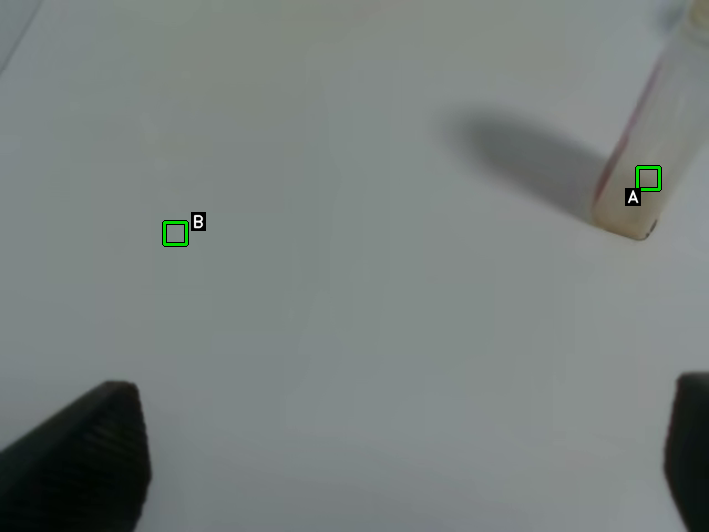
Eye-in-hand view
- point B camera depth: 39.2 centimetres.
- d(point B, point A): 27.1 centimetres.
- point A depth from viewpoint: 38.0 centimetres.
